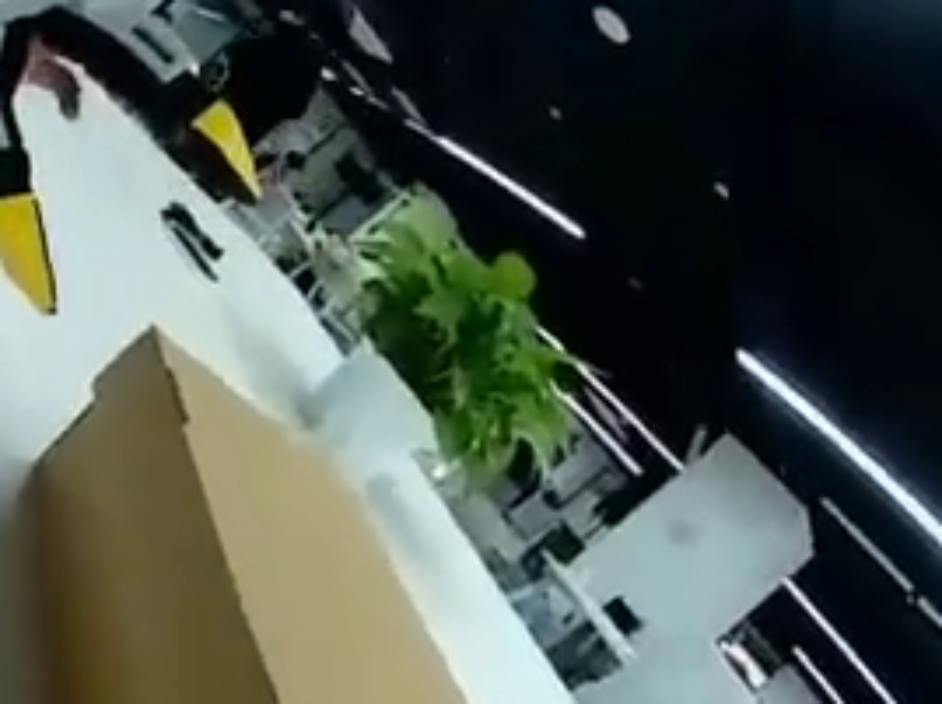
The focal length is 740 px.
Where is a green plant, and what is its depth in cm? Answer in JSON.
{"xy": [449, 316], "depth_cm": 84.3}
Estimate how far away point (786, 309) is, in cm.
349.3
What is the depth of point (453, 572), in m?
1.064
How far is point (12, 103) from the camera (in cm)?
25.5
